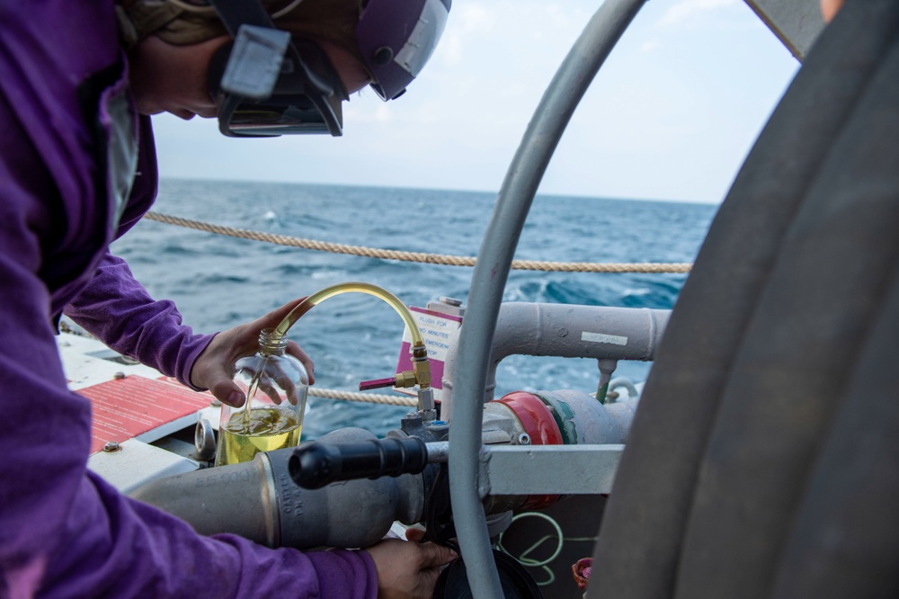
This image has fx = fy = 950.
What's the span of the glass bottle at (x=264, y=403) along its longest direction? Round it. 0.2 m.
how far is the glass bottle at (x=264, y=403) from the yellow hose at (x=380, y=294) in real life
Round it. 0.3 m.
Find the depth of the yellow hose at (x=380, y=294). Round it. 1.4 m.
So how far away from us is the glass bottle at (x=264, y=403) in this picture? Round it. 1.5 m.
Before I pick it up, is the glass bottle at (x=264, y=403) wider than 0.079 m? Yes.
